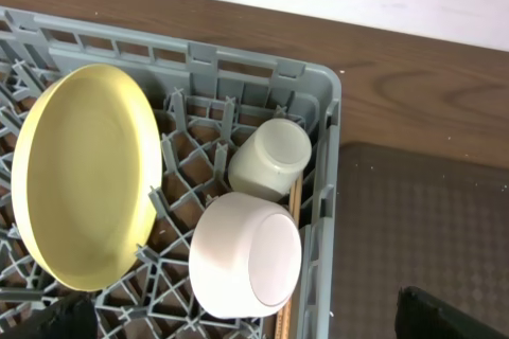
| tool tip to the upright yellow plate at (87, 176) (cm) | 24 |
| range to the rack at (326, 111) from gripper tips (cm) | 30 |
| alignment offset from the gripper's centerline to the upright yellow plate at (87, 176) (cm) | 13 to the left, 5 down |
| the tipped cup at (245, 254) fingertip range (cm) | 18 |
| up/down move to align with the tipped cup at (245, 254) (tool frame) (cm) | 10 down |
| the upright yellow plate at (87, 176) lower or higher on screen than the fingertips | higher |
